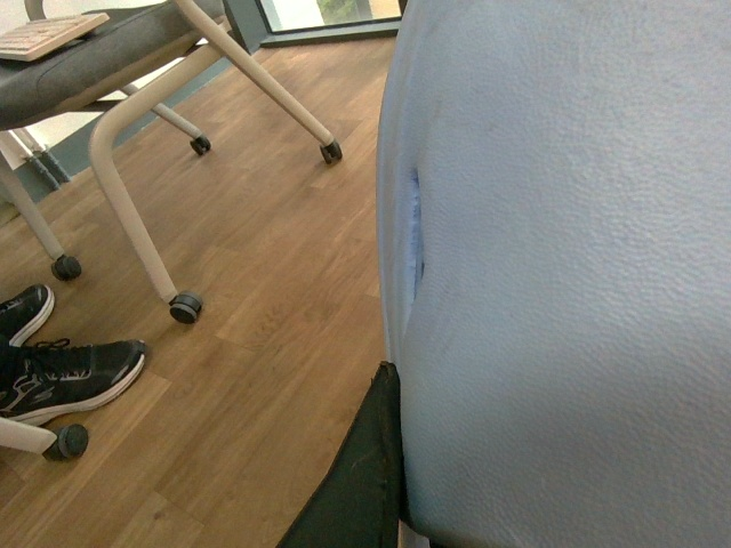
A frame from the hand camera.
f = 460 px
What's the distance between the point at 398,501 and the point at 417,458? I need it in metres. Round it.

0.01 m

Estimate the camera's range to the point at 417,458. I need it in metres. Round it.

0.07 m

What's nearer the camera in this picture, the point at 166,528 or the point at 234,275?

the point at 166,528

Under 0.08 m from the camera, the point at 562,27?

yes

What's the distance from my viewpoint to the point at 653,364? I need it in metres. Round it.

0.05 m

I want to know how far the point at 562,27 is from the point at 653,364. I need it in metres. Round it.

0.05 m

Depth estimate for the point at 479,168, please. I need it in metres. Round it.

0.07 m

